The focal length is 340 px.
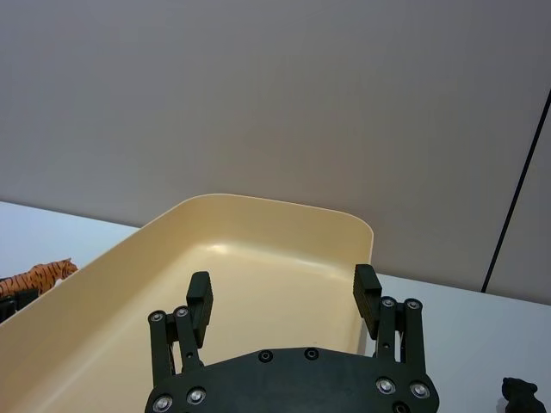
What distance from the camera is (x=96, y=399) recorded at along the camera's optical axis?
283 mm

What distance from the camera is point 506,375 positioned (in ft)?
1.04

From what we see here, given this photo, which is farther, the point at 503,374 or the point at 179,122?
the point at 179,122

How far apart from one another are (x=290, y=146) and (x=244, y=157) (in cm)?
6.4

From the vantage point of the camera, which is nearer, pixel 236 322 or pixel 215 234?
pixel 236 322

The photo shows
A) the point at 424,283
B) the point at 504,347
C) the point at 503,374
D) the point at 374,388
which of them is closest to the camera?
the point at 374,388

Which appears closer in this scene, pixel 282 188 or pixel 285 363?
pixel 285 363

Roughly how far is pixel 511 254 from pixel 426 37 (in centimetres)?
26.9

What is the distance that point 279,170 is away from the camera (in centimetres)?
43.6

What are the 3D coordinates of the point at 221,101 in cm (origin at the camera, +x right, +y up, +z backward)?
(-6.8, 12.9, -41.2)

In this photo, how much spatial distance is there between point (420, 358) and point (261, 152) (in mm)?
335

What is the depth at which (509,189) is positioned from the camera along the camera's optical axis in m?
0.37

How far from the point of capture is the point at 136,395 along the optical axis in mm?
286

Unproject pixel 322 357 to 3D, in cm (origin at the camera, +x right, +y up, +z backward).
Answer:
(1.5, -5.1, -11.4)

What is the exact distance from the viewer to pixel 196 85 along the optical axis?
0.41 meters

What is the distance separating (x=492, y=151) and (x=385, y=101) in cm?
12.6

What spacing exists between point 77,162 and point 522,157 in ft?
1.91

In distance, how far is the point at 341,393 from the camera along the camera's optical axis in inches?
4.01

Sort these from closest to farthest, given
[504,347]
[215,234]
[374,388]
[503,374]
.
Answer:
[374,388], [503,374], [504,347], [215,234]

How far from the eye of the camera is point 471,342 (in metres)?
0.35

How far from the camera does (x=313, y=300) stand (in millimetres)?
398

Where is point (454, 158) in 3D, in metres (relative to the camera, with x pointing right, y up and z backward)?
(0.195, 0.053, -0.371)

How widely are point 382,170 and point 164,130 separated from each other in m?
0.29
